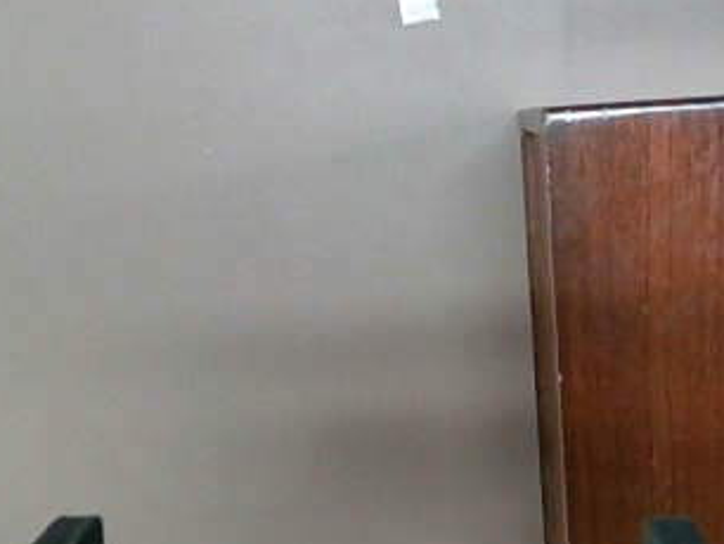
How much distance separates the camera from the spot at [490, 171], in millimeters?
I'd say 578 mm.
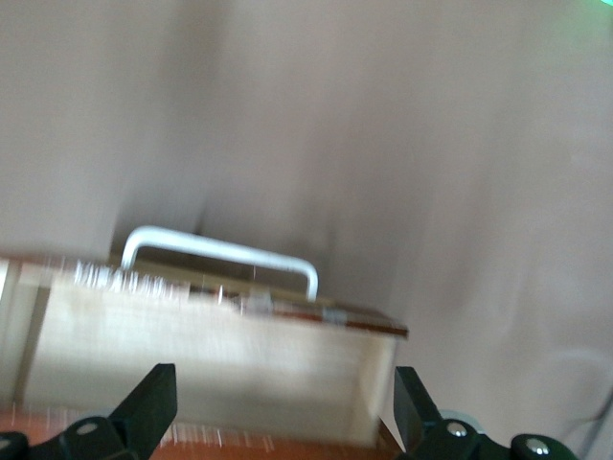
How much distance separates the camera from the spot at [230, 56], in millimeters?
I'd say 464 mm.
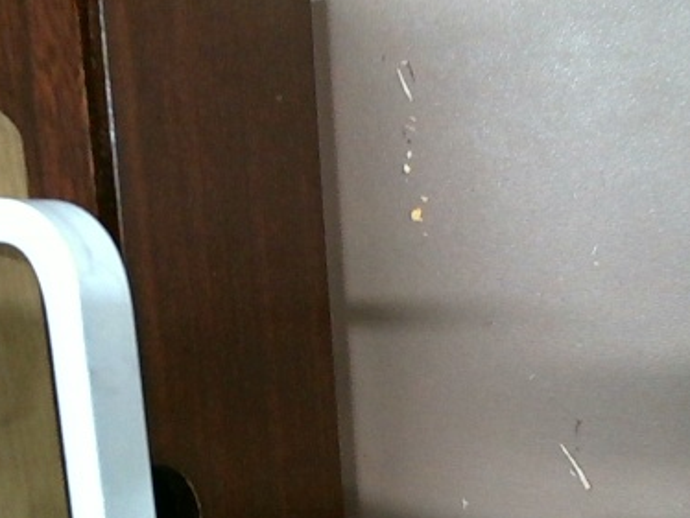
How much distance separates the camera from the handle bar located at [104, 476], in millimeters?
I'd say 115 mm.
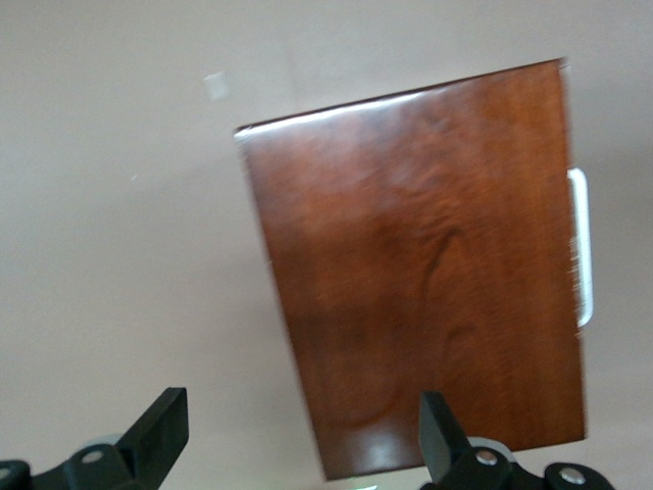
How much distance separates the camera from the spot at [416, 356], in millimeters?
I'd say 354 mm.
